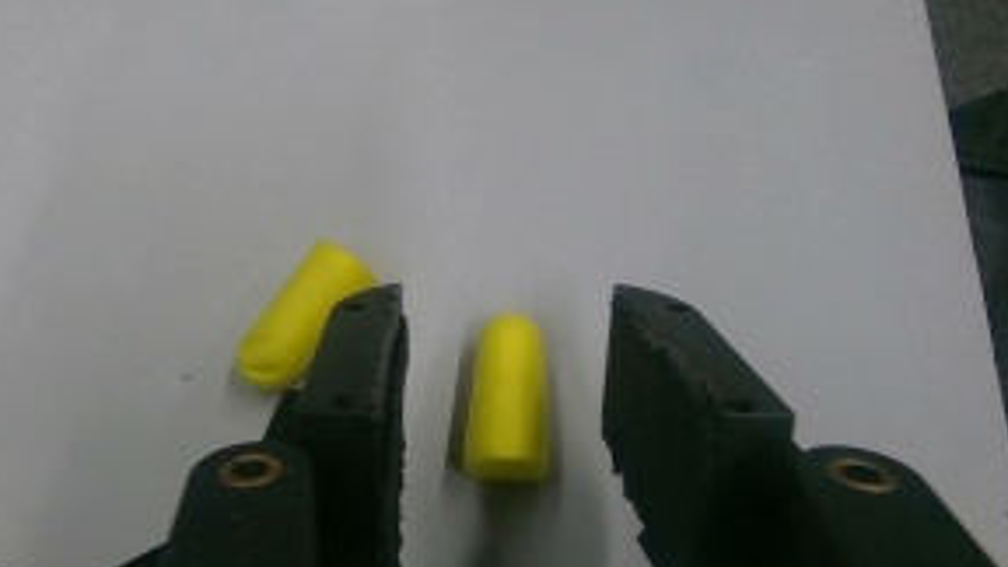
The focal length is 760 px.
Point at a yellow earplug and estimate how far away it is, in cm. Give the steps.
Location: (505, 397)
Edge pixels: (505, 316), (505, 481)
Span in pixels = 481 - 316 = 165 px
Actual span ~ 2.5 cm
Depth = focal length * actual span / span in pixels = 760 * 2.5 / 165 = 11.5 cm
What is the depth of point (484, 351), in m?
0.117
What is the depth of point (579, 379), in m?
0.126
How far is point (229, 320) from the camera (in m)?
0.129
